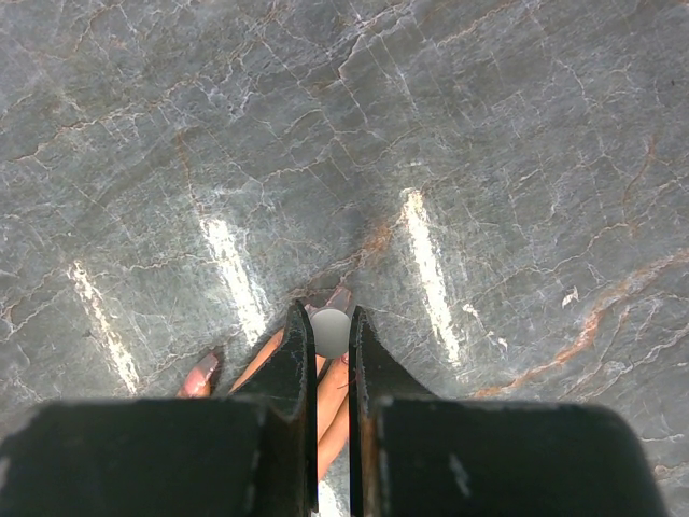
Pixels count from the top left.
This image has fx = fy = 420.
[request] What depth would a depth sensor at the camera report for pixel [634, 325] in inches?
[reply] About 8.0 inches.
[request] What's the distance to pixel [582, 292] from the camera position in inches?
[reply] About 7.9 inches.
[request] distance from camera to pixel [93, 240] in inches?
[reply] About 8.0 inches.
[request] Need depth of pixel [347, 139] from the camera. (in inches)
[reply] About 7.3 inches.
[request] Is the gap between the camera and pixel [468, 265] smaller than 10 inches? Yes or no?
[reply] Yes.
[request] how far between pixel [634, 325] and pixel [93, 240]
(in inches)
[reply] About 10.5 inches.
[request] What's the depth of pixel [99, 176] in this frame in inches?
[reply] About 7.7 inches.
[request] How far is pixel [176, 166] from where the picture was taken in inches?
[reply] About 7.6 inches.
